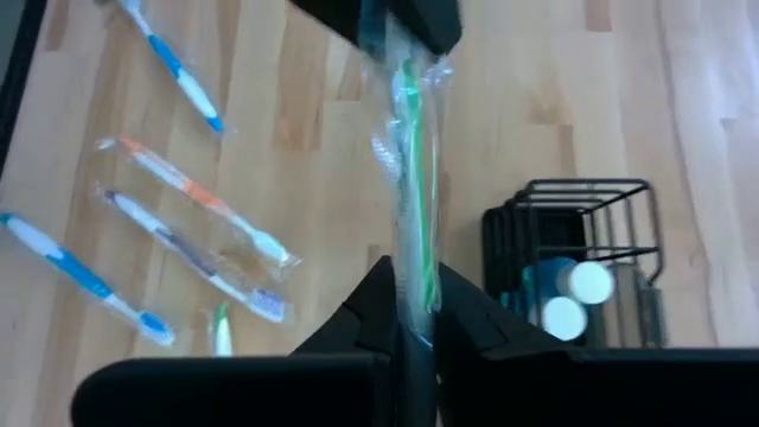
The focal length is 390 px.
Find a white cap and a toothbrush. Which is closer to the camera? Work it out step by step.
White cap: pixel (591, 279), depth ≈ 21.0 cm
Toothbrush: pixel (151, 326), depth ≈ 30.9 cm
Comparison: 21.0 < 30.9
Answer: white cap
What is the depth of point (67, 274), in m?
0.318
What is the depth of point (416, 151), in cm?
9.8
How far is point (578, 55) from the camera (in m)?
0.352
